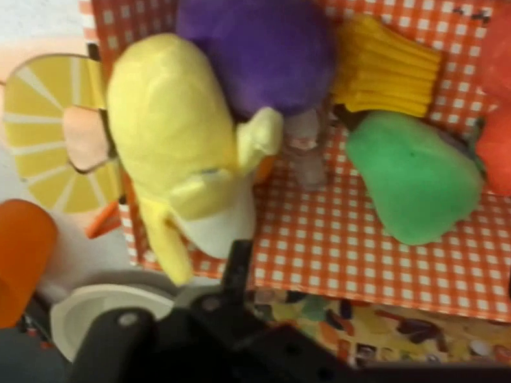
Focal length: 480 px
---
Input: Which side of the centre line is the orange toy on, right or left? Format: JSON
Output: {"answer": "left"}
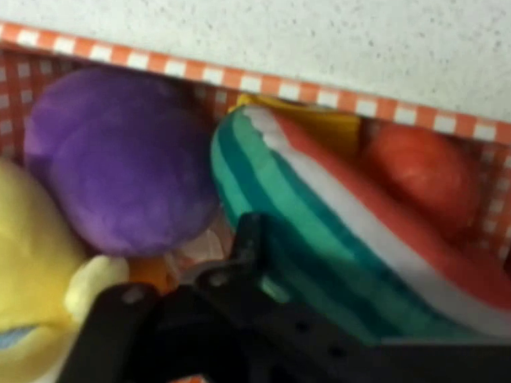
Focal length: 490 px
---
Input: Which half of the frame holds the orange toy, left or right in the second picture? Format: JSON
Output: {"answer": "right"}
